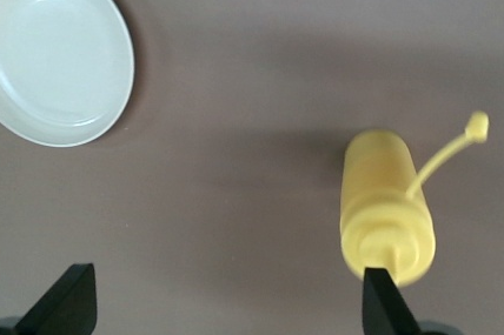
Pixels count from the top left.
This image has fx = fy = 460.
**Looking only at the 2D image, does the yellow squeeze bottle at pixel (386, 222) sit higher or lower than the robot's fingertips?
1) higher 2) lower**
1

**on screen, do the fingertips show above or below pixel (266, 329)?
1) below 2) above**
2

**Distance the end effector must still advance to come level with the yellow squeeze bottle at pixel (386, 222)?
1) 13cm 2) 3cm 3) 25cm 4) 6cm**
1

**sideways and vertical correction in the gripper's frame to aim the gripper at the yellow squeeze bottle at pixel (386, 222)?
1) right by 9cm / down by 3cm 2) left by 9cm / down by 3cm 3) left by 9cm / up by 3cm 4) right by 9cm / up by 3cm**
1

